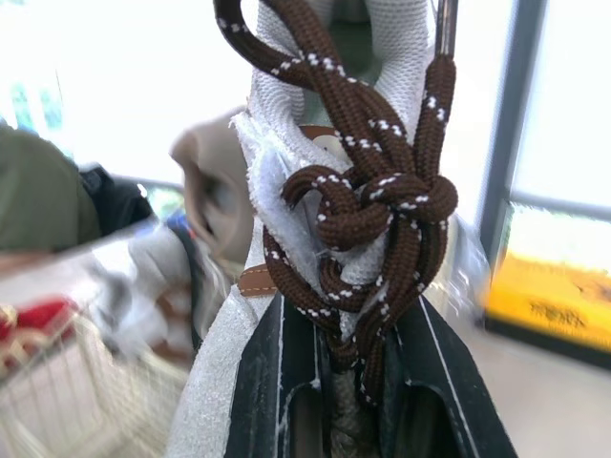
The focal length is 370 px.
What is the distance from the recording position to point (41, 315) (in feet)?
1.476

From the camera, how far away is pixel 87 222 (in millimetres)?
887

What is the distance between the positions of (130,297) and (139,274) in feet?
0.051

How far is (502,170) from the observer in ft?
1.981

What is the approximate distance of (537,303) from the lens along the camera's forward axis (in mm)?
436

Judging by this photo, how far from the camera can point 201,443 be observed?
8.0cm

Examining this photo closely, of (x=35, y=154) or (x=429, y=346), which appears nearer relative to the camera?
(x=429, y=346)

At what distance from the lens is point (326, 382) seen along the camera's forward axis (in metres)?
0.063

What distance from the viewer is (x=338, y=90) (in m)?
0.063

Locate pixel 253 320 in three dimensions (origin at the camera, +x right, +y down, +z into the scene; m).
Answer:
(-0.012, 0.022, 0.092)

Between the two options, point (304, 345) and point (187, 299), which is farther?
point (187, 299)

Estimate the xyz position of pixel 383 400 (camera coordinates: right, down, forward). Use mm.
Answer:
(14, 30, 66)

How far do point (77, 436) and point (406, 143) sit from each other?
1.331 feet

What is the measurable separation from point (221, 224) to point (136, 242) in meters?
0.058

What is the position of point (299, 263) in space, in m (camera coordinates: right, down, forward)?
(-0.001, 0.006, 0.070)

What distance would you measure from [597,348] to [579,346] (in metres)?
0.015

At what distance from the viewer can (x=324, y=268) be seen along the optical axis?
2.71 inches

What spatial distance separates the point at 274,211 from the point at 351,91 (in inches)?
0.98

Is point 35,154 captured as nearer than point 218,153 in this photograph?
No

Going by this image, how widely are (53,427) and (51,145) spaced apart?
2.707 ft

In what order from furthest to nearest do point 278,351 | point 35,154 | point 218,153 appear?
point 35,154 > point 218,153 > point 278,351

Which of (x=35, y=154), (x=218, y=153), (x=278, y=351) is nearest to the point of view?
(x=278, y=351)

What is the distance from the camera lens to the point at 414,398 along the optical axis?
60mm
